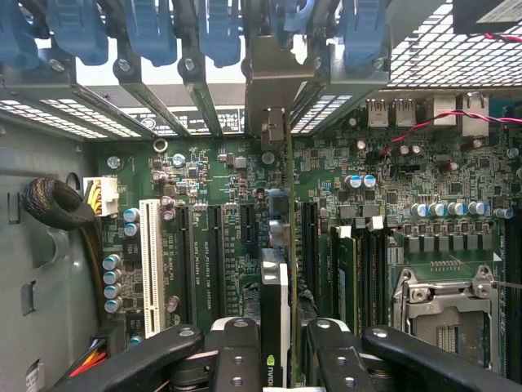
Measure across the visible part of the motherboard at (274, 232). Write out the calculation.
Physical size ≈ 27.4 cm
Opposite edges: (103, 219), (504, 250)
Apparent size = √((504 − 103)² + (250 − 219)²) = 402 px
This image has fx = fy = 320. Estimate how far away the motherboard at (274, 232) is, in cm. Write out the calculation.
Distance = focal length × physical size ÷ apparent size = 320 × 27.4 ÷ 402 = 21.8 cm
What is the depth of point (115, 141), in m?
0.207
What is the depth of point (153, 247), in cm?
19.8
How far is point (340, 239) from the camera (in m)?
0.201
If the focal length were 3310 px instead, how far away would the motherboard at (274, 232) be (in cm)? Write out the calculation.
Distance = focal length × physical size ÷ apparent size = 3310 × 27.4 ÷ 402 = 225.6 cm
